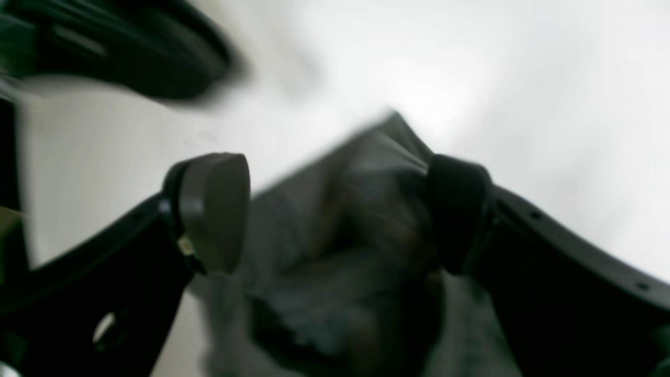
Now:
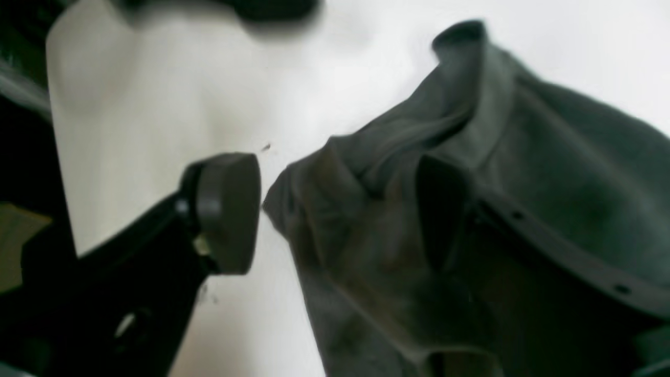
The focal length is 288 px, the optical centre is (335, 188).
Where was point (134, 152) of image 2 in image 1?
[77, 137]
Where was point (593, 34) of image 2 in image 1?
[491, 30]
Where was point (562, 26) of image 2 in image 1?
[466, 22]
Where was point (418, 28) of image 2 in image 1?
[343, 21]
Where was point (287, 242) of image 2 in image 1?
hidden
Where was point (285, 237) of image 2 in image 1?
hidden
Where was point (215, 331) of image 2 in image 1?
hidden
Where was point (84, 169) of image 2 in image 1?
[30, 154]
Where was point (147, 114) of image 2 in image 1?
[92, 102]
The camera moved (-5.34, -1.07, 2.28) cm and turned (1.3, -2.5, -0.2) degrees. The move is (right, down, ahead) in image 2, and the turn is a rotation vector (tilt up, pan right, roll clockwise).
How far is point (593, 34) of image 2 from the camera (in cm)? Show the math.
Same point in image 1: (491, 30)
Lens distortion: small
Corrected for the turn = (491, 30) rotated by (-1.3, 2.5, 0.2) degrees = (506, 35)
Disparity in x = 506 - 593 = -87 px
Pixels from centre = 506 - 335 = 171 px
Depth = (focal length * move right - pixels from centre * move ahead) / disparity = (288 * (-5.34) - 171 * 2.28) / (-87) = (-1537.92 - 389.88) / (-87) = -1927.8 / (-87) = 22.2 cm
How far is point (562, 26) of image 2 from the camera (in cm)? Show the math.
Same point in image 1: (466, 22)
Lens distortion: small
Corrected for the turn = (466, 22) rotated by (-1.3, 2.5, 0.2) degrees = (480, 28)
Disparity in x = 480 - 562 = -82 px
Pixels from centre = 480 - 335 = 145 px
Depth = (focal length * move right - pixels from centre * move ahead) / disparity = (288 * (-5.34) - 145 * 2.28) / (-82) = (-1537.92 - 330.6) / (-82) = -1868.52 / (-82) = 22.8 cm
